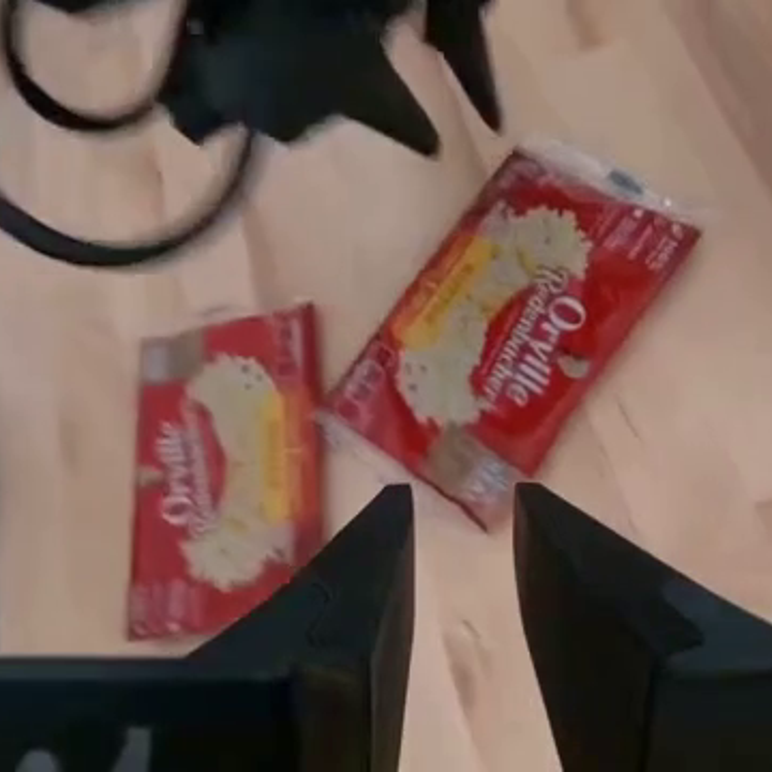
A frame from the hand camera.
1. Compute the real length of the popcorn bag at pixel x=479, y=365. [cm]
17.3
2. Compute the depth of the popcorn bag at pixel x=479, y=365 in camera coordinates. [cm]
31.4
